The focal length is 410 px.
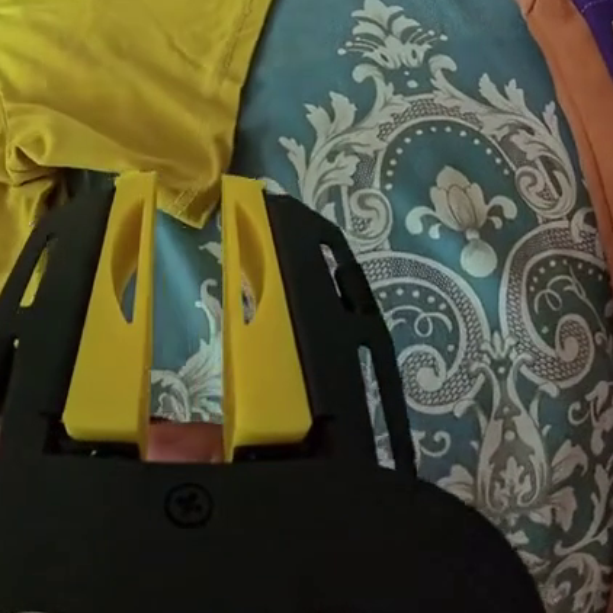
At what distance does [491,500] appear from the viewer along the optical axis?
23.4 centimetres

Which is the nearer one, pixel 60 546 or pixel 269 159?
pixel 60 546

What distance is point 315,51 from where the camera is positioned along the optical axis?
0.275 meters

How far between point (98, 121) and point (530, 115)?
1.107 ft

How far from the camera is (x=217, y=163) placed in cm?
25.9

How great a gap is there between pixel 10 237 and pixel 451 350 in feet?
1.062

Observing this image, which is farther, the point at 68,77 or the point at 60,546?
the point at 68,77

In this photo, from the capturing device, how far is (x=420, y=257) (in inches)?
10.01

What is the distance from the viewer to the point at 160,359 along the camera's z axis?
0.252 meters

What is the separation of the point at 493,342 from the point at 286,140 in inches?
7.40

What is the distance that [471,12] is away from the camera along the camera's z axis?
27.5cm

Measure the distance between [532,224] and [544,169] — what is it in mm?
45

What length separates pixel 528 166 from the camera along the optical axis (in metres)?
0.259

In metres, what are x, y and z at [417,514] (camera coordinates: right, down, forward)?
(0.018, 0.032, 0.059)

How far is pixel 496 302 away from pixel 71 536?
0.249 m

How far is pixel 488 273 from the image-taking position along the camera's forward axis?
24.5cm

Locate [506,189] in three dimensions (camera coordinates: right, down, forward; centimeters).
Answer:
(13.7, -6.8, 25.5)

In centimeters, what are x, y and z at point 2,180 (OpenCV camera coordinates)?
(-25.3, -9.5, 26.3)

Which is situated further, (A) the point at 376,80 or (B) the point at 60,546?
(A) the point at 376,80

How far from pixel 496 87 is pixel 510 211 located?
98 mm

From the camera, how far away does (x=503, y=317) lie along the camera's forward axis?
9.63 inches
